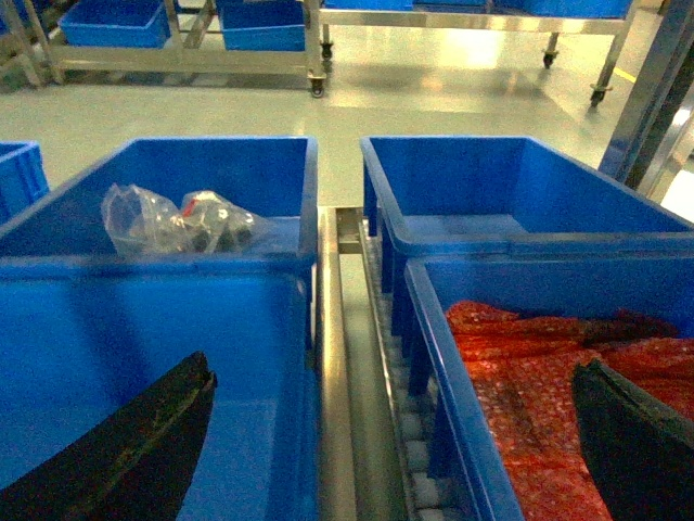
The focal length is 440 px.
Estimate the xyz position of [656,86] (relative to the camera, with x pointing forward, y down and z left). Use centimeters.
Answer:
(65.6, -27.8, -45.8)

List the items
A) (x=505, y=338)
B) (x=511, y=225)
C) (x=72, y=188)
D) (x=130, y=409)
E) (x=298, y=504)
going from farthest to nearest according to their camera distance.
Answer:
(x=511, y=225) → (x=72, y=188) → (x=505, y=338) → (x=298, y=504) → (x=130, y=409)

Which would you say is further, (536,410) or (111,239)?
(111,239)

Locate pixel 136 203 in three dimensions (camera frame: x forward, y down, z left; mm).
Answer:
(660, -100, 334)

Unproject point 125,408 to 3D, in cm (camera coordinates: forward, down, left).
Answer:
(7.8, 2.5, 4.1)

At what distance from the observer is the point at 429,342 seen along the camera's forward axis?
1.011 ft

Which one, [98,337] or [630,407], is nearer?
[630,407]

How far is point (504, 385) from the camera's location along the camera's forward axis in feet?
1.245

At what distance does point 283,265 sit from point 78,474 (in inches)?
12.25

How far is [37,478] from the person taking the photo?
0.064 metres

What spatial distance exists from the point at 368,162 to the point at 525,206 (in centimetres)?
34.1

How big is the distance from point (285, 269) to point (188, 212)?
372 millimetres

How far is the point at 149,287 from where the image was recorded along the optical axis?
0.365 meters

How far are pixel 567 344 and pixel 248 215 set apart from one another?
514 mm

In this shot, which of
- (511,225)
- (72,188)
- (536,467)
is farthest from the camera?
(511,225)

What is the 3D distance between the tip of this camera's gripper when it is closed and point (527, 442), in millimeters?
279

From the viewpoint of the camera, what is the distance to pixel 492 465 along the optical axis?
8.53 inches

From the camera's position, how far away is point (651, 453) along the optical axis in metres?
0.077

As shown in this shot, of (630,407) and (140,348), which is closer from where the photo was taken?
(630,407)

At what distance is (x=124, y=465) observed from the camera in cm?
6.7

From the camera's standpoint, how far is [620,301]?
471 millimetres

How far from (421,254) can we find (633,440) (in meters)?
0.360

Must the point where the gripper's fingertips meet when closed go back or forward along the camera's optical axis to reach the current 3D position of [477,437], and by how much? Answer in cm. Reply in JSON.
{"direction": "forward", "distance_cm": 12.8}

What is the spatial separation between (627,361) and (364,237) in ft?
1.510

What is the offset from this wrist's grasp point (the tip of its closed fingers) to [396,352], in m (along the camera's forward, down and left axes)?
(0.385, 0.070, -0.037)

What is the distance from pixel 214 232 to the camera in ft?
2.174

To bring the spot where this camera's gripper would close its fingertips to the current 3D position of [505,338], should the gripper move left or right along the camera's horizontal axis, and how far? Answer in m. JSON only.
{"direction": "right", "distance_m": 0.138}
